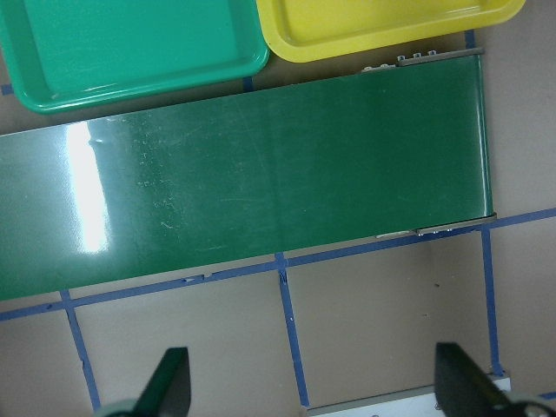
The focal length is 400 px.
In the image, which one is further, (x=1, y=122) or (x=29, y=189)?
(x=1, y=122)

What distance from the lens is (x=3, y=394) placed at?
0.472 m

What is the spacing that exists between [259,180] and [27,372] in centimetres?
36.4

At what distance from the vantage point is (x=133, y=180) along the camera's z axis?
0.365 meters

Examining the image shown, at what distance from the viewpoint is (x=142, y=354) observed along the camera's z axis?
0.468 meters

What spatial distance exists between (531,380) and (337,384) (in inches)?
9.55

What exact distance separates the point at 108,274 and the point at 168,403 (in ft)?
0.949

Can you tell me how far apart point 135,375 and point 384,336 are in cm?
29.6

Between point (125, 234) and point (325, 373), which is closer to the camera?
point (125, 234)

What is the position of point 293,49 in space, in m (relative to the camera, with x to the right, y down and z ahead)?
(0.013, -0.151, 0.385)

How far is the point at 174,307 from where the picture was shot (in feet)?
1.505

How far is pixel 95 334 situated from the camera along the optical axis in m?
0.461

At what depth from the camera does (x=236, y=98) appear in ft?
1.165

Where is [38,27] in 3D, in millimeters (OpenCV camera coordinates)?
(-239, -180, 397)

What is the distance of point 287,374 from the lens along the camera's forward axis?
0.481 meters

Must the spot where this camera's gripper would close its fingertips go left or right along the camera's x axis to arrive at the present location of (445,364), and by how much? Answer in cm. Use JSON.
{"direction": "right", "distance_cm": 4.4}

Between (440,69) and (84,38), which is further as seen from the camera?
(84,38)

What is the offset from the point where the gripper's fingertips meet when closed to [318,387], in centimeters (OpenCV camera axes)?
(3.5, 15.8, 32.5)

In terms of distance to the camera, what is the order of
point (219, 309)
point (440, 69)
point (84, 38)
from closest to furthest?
point (440, 69) → point (84, 38) → point (219, 309)

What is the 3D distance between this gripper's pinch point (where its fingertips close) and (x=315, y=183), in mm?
227

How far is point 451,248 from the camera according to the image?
1.505 ft

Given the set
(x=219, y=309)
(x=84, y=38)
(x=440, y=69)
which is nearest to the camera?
(x=440, y=69)

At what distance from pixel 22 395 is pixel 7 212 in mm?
249

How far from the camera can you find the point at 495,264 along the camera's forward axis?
1.525 ft

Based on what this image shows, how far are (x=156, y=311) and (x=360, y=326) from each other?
235 mm

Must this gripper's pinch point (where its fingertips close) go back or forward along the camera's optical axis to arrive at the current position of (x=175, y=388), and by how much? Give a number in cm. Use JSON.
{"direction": "back", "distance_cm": 3.4}

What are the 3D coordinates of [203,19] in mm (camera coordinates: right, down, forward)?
(-76, -189, 402)
